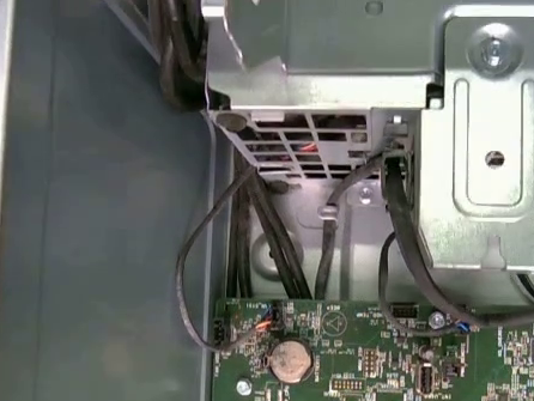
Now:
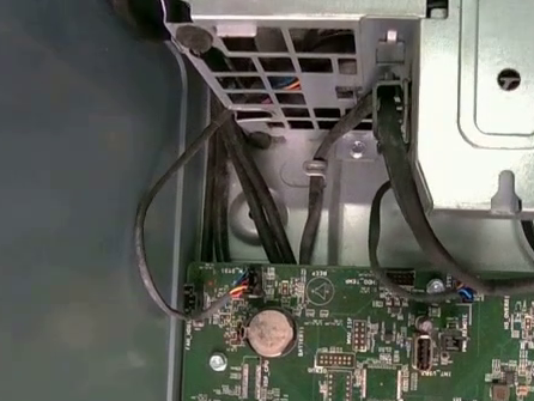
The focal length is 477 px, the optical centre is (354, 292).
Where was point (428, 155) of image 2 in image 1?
[428, 223]
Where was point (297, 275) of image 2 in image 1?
[314, 309]
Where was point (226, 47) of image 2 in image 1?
[257, 125]
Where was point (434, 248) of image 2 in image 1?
[434, 294]
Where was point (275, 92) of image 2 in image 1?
[296, 154]
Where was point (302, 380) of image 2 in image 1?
out of view
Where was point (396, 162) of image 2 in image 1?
[402, 224]
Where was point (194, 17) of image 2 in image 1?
[233, 107]
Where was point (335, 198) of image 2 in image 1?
[346, 238]
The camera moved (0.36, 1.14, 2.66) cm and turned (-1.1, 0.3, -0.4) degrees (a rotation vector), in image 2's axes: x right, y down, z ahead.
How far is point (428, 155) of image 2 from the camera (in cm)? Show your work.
In image 1: (428, 223)
Lens distortion: small
With the camera's turn undone = (428, 223) rotated by (1.1, -0.3, 0.4) degrees = (426, 214)
Disparity in y = 214 − 155 = 59 px
Pixels from centre = 214 − 292 = -78 px
Depth = (focal length × move down − pixels from centre × move ahead) / disparity = (477 × 1.14 − (-78) × 2.66) / 59 = (543.78 − (-207.48)) / 59 = 751.26 / 59 = 12.7 cm
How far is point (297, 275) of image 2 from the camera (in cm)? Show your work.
In image 1: (314, 309)
Lens distortion: small
With the camera's turn undone = (314, 309) rotated by (1.1, -0.3, 0.4) degrees = (311, 300)
Disparity in y = 300 − 275 = 25 px
Pixels from centre = 300 − 292 = 8 px
Depth = (focal length × move down − pixels from centre × move ahead) / disparity = (477 × 1.14 − 8 × 2.66) / 25 = (543.78 − 21.28) / 25 = 522.5 / 25 = 20.9 cm
